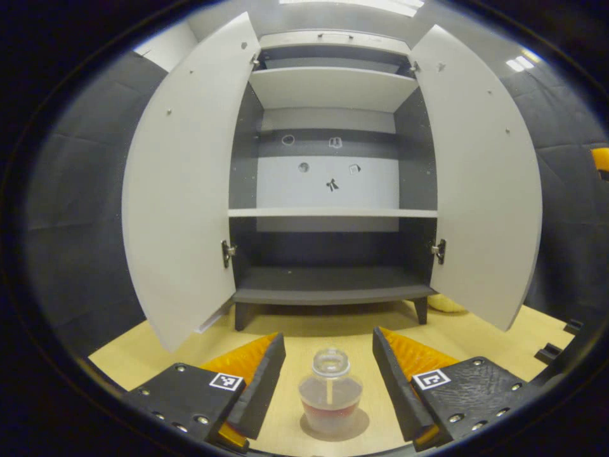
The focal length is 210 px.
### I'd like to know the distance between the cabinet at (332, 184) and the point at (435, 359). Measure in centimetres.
67.6 cm.

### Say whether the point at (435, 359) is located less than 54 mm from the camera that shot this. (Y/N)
N.

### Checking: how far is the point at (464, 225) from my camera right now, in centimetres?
30.6 cm.

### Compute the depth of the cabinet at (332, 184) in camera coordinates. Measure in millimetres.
696 mm.

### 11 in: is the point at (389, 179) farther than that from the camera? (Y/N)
Y.

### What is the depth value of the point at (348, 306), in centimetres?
60.0 cm.

